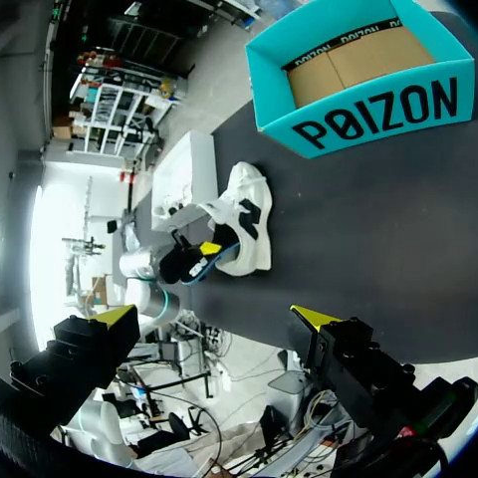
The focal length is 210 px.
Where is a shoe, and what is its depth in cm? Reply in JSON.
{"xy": [243, 208], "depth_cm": 46.8}
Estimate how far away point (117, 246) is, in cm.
233.0
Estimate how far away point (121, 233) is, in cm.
182.9
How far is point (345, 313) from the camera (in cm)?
32.5
